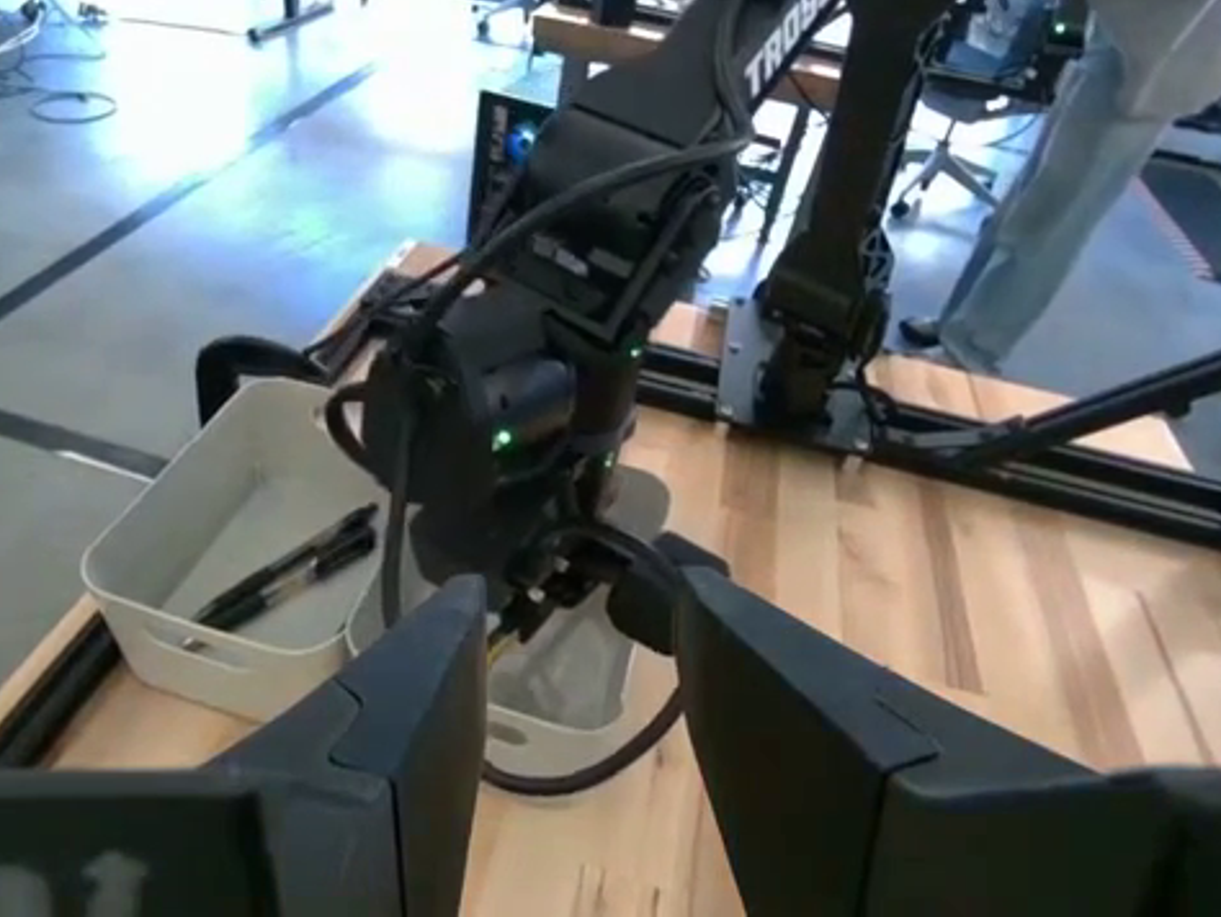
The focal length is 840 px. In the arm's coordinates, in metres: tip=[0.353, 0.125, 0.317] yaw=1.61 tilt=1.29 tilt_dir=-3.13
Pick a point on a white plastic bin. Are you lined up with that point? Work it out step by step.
White plastic bin: pixel (197, 570)
Going straight down, the gripper lands: below the image
Offset right in the image ≈ -0.167 m
Offset up in the image ≈ 0.293 m
Image right, in the arm's axes = (cos(yaw), sin(yaw)) = (cos(1.61), sin(1.61)) = (-0.039, 0.999)
Image up, in the arm's axes = (-sin(yaw), cos(yaw)) = (-0.999, -0.039)
Move = offset right * image right + offset up * image up = -0.167 * (-0.039, 0.999) + 0.293 * (-0.999, -0.039) = (-0.286, -0.178) m
New position = tip + move = (0.353, 0.125) + (-0.286, -0.178) = (0.067, -0.053) m
Length of the move = sqrt((-0.286)^2 + (-0.178)^2) = 0.337 m
Lined up (within 0.02 m)? 0.337 >= 0.02, so no
